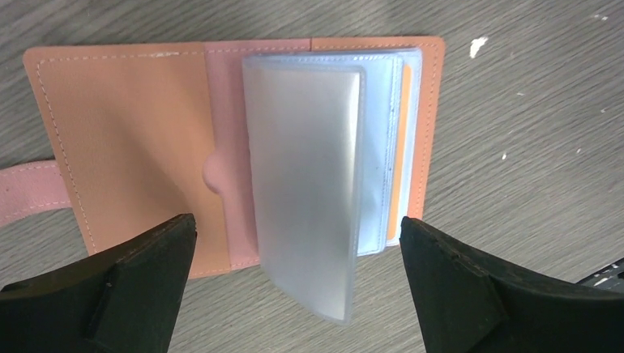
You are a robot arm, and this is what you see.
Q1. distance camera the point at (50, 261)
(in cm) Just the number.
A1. 15.2

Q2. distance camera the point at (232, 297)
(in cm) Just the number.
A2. 18.4

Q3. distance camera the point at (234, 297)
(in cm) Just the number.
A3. 18.4

